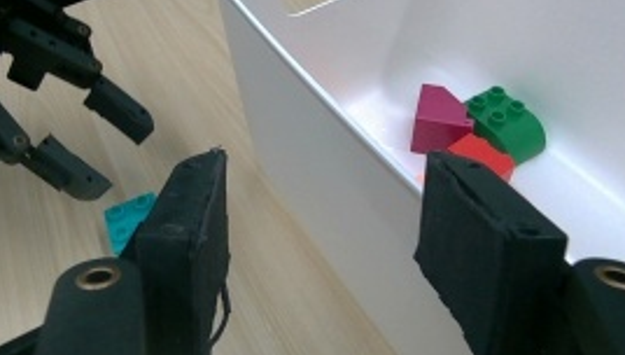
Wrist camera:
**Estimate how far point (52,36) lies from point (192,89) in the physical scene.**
12.9 centimeters

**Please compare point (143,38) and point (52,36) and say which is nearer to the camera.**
point (52,36)

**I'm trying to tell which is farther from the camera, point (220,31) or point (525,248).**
point (220,31)

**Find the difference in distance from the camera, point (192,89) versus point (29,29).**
13.3 centimeters

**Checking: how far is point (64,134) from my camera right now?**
36.0 centimeters

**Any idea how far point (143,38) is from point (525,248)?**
41.6 centimeters

